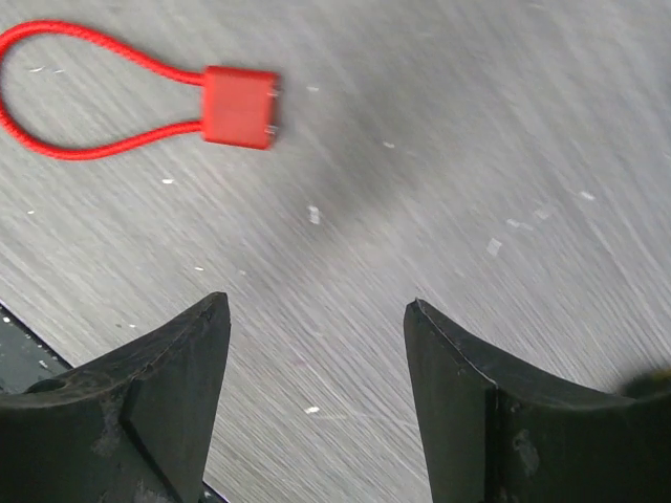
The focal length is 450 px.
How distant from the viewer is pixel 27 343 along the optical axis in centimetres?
26.4

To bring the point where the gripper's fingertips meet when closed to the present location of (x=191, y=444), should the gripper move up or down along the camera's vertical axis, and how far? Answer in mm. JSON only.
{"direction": "down", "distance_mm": 29}

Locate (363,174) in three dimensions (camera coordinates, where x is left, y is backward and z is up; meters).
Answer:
(-0.014, -0.227, 0.038)

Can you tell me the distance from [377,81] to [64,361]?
0.242 meters

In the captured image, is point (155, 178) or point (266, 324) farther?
point (266, 324)

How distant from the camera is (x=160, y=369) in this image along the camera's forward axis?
8.6cm

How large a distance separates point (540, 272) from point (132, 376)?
0.724ft

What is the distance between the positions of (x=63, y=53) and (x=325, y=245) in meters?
0.155

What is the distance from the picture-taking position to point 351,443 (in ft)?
0.944

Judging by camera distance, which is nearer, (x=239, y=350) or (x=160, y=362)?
(x=160, y=362)

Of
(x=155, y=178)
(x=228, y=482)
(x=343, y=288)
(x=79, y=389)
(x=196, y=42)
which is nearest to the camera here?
(x=79, y=389)

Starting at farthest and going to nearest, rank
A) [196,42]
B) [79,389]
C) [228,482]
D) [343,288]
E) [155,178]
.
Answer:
1. [228,482]
2. [343,288]
3. [155,178]
4. [196,42]
5. [79,389]

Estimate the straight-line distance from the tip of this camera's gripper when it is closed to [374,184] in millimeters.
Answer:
98

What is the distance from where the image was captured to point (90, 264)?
246mm

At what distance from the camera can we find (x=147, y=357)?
9.0 centimetres

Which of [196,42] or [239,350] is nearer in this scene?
[196,42]

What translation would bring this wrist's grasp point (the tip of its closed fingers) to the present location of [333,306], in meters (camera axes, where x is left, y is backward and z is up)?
(-0.005, -0.104, -0.013)

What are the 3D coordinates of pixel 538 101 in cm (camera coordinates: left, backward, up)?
(-9.5, -21.4, 7.1)

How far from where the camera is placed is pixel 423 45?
0.206 meters

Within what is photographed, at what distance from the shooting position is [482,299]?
251 millimetres

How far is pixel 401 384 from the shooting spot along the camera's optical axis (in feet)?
0.890

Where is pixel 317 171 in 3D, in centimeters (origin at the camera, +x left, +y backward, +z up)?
(0.9, -22.7, 4.0)

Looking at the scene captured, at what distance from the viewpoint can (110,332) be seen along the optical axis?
0.856ft

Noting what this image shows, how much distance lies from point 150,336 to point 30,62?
18.2cm

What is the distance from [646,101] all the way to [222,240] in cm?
21.7

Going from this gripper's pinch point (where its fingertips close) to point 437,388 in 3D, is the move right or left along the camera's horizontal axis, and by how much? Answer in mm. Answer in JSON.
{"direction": "right", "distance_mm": 30}

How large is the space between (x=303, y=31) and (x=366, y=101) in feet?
0.137
